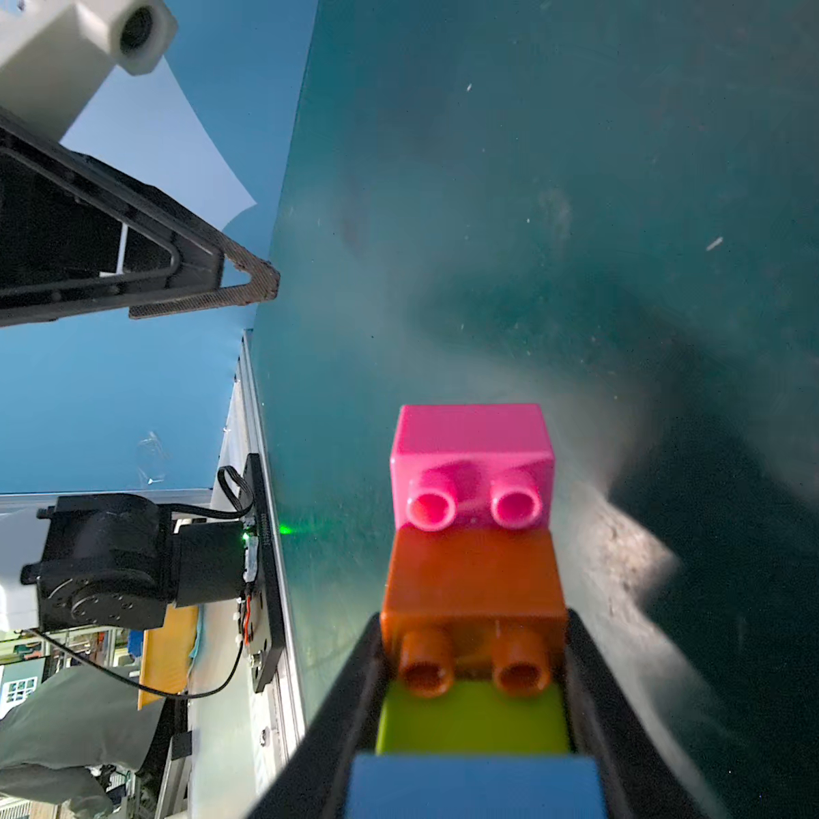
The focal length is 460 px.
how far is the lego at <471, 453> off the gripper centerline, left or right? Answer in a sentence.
It's 0.3 cm to the left.
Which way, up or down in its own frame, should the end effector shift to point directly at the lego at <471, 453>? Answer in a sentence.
Move the gripper up.
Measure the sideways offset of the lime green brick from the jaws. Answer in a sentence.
My estimate is 0.3 cm to the left.
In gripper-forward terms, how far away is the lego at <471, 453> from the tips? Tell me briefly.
1.3 cm or so.
